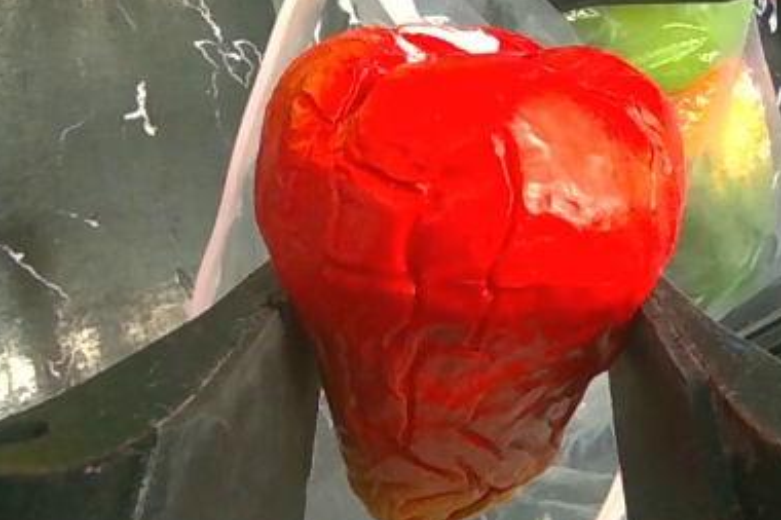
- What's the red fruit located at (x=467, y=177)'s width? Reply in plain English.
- Around 5.3 cm, I'd say.
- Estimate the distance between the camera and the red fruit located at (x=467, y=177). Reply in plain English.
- Close to 10.3 cm.
